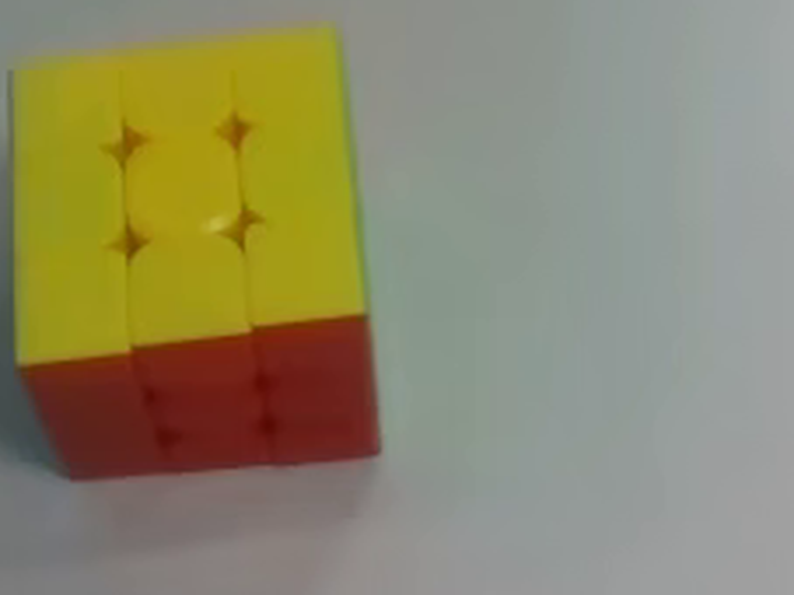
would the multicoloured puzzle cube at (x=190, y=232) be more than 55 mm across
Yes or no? no
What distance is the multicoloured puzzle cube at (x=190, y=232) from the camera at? 251 mm
